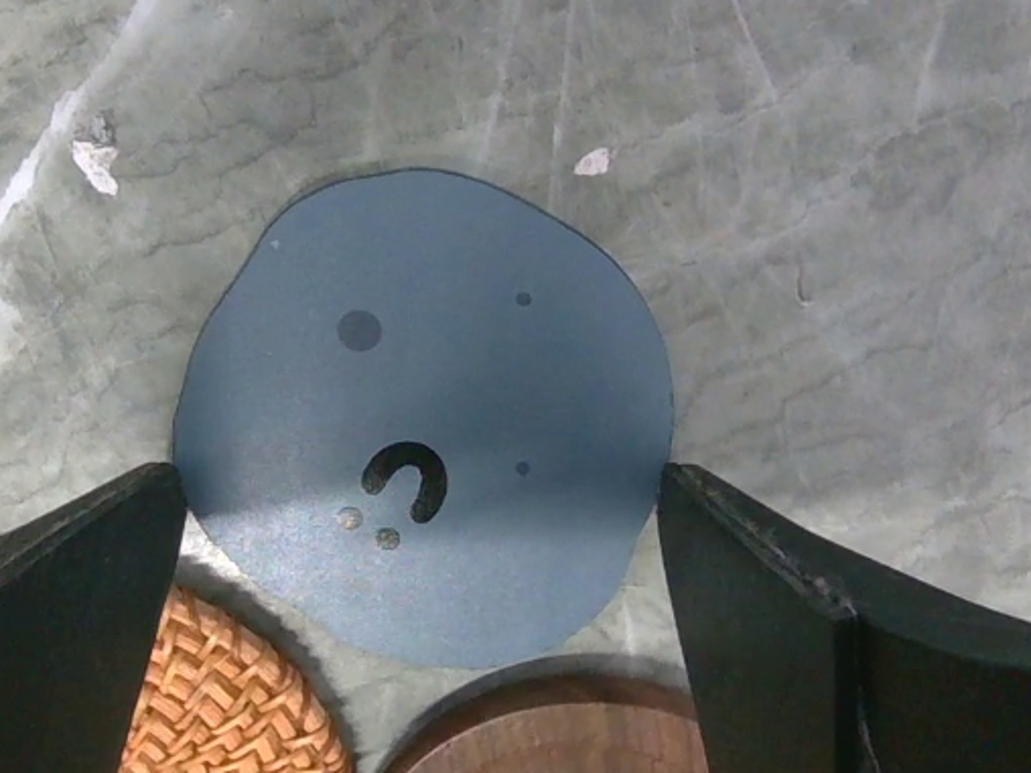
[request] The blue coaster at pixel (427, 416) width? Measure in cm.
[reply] roughly 8.2cm
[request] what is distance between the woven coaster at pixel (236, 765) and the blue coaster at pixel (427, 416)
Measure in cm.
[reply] roughly 7.9cm
